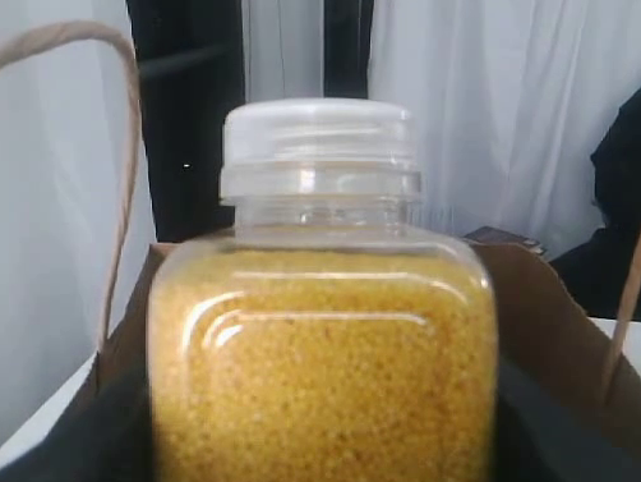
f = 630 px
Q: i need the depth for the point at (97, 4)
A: Approximately 698 mm.
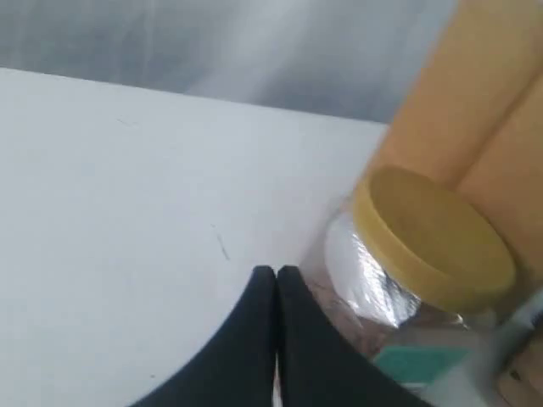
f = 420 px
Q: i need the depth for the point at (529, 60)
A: Approximately 241 mm.
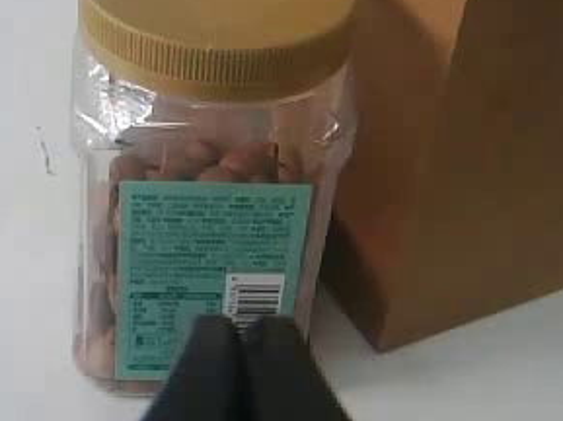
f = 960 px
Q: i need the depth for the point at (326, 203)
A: Approximately 308 mm.
